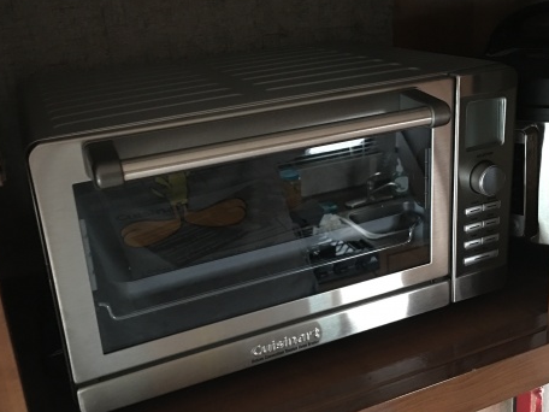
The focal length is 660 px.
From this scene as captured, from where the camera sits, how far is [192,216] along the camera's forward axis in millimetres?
614

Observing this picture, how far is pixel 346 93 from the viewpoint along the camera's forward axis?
0.62 m

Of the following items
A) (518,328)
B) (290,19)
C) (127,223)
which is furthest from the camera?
(290,19)

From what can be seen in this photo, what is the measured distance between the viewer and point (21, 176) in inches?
33.7

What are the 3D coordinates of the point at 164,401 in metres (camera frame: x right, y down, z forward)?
(-0.10, 0.19, 0.63)

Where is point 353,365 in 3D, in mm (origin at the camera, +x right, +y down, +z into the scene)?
(79, 160, 666)

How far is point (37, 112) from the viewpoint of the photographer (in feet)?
2.03

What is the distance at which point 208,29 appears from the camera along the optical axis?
0.92 meters

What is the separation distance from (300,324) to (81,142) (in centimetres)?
28

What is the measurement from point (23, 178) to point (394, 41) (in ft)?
1.96

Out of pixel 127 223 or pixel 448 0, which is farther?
pixel 448 0

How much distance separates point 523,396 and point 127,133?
0.76 meters

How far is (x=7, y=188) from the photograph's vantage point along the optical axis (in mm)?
854

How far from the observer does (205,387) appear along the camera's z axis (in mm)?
645

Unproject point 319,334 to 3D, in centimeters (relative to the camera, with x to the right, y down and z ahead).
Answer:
(5, 13, 66)

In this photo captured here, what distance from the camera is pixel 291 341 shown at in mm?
653

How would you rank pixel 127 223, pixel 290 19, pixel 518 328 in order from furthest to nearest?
pixel 290 19 → pixel 518 328 → pixel 127 223

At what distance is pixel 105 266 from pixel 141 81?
248 millimetres

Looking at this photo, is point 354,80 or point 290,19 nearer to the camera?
point 354,80

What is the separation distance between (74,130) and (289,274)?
25 centimetres

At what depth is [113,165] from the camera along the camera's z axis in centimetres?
50

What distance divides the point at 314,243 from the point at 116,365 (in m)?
0.23
